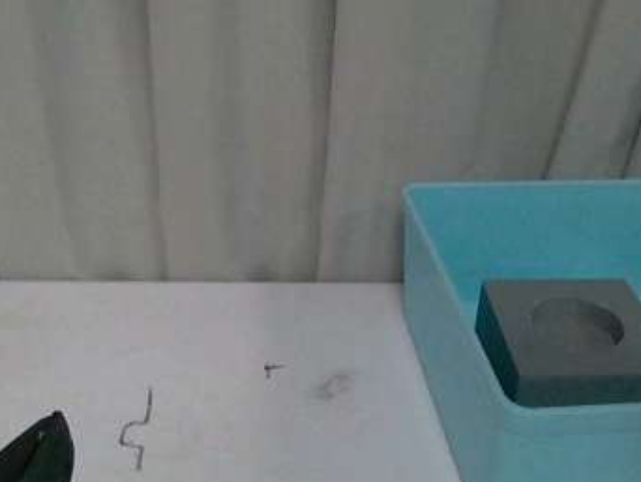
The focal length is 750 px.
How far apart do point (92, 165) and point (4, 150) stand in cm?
6.1

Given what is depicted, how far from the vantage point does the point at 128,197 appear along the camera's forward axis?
558 millimetres

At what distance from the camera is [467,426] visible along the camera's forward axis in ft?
1.330

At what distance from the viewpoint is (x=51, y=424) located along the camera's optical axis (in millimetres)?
94

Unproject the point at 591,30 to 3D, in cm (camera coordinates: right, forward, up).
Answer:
(17.9, 50.5, 13.9)

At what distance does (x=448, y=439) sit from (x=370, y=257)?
18.2 cm

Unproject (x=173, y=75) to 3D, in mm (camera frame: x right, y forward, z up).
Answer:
(-97, 495, 109)

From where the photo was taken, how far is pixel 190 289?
1.965 ft

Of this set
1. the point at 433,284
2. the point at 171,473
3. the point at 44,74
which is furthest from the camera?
the point at 44,74

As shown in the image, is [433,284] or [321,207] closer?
[433,284]

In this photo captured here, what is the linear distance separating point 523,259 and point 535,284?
121 millimetres

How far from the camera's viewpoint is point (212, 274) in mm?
602

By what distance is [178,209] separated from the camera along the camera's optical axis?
1.839ft

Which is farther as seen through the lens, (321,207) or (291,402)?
(321,207)

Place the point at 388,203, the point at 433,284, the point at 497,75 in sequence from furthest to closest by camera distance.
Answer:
the point at 388,203, the point at 497,75, the point at 433,284

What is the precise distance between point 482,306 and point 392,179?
5.38 inches

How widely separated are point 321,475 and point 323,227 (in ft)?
0.675

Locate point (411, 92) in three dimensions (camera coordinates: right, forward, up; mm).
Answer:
(61, 509, 99)

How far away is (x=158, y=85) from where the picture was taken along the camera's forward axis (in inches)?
19.63

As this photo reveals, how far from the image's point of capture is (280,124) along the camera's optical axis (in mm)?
526

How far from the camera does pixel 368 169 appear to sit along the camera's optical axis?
1.780ft

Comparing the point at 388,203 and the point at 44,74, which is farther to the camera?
the point at 388,203

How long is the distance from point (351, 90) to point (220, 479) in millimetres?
261
